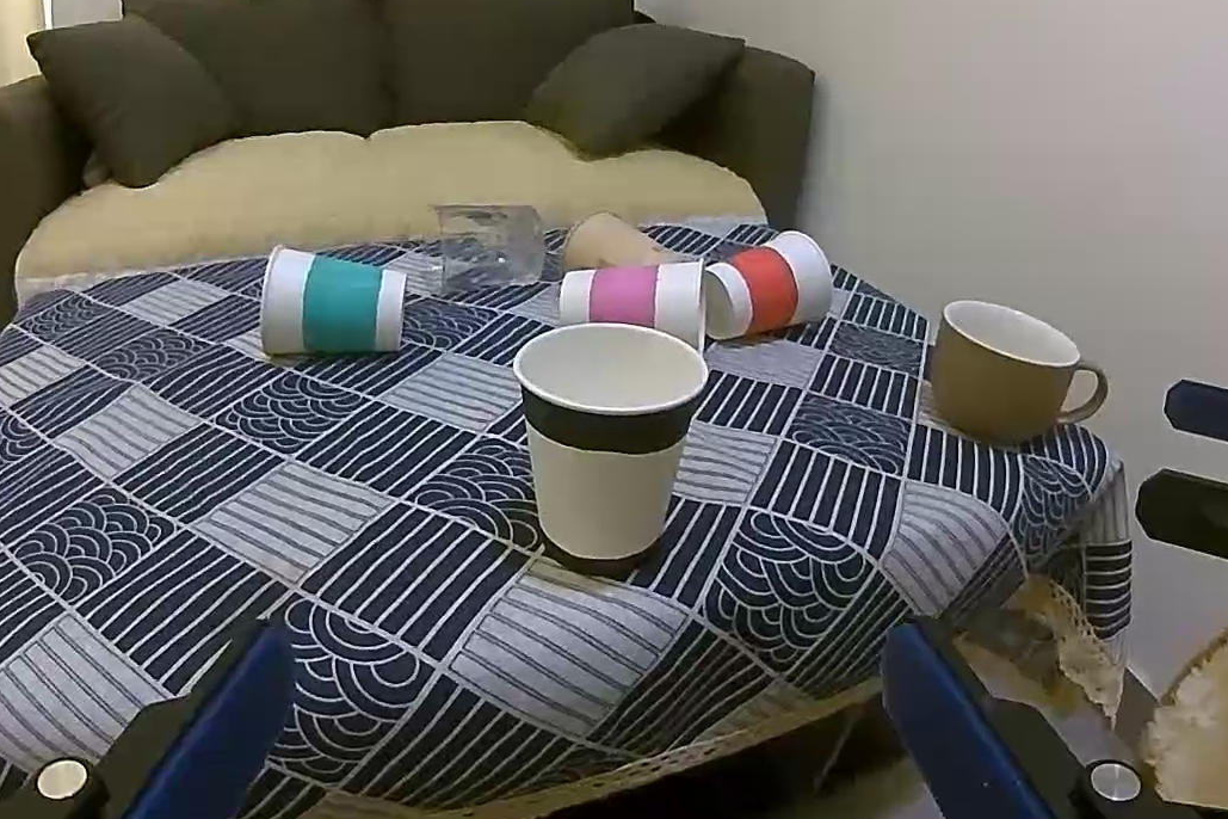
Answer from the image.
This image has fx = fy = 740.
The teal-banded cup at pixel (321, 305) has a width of 60 mm.
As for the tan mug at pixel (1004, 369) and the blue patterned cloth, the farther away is the tan mug.
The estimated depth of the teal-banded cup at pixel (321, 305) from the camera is 440 mm.
